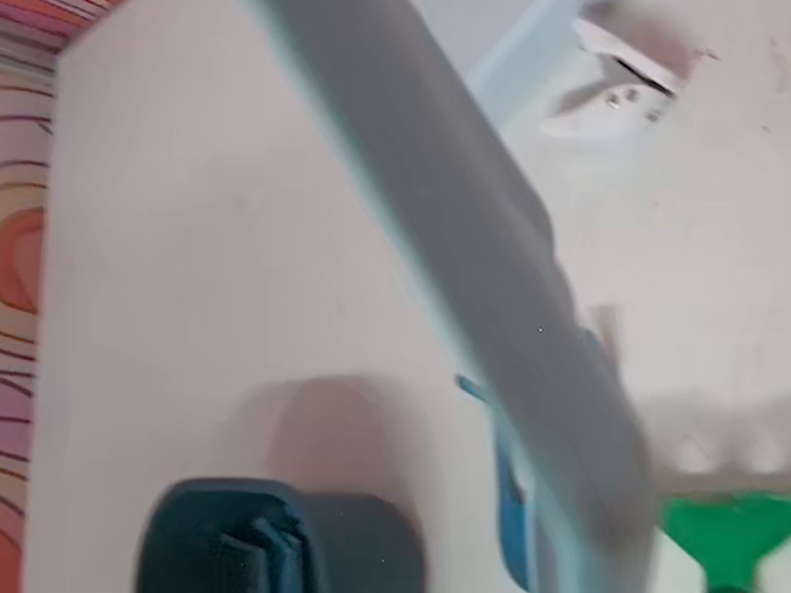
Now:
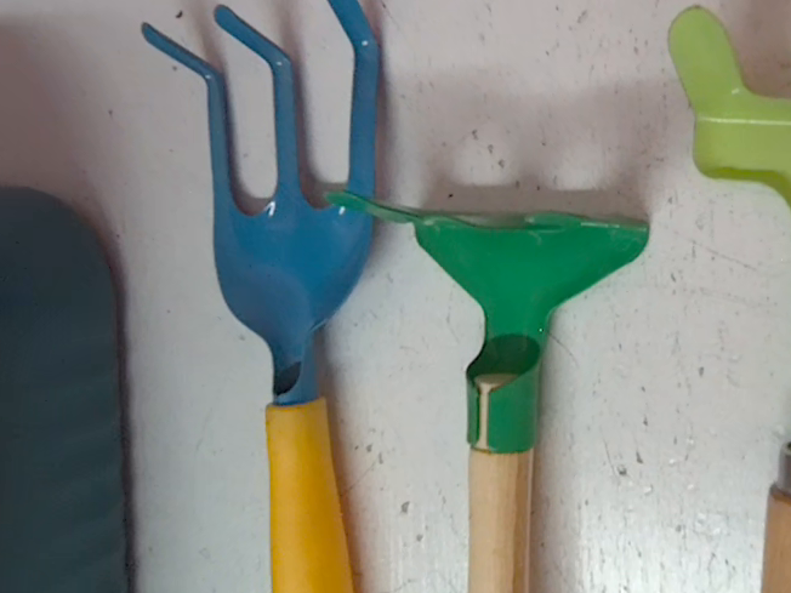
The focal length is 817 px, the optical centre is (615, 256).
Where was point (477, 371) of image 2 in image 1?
out of view
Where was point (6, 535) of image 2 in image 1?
out of view
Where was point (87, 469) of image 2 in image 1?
out of view
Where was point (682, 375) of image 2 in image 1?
out of view
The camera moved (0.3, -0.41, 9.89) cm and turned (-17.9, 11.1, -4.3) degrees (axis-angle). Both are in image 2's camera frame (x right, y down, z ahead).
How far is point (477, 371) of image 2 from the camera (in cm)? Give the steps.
Same point in image 1: out of view, so can't triangulate
Depth by eye ≈ 21.9 cm
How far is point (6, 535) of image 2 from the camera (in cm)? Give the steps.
Same point in image 1: out of view, so can't triangulate
Depth by eye ≈ 25.1 cm
